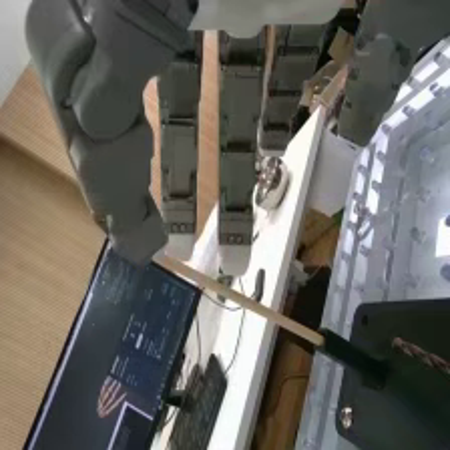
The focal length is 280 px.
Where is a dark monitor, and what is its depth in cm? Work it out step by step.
Position in the image: (119, 362)
Opposite edges: (64, 345), (169, 387)
Apparent size = √((169 − 64)² + (387 − 345)²) = 113 px
Actual size ≈ 31.7 cm
Distance = focal length × actual size / apparent size = 280 × 31.7 / 113 = 78.5 cm
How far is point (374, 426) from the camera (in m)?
0.16
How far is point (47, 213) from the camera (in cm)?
237.9
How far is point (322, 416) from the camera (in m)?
0.22
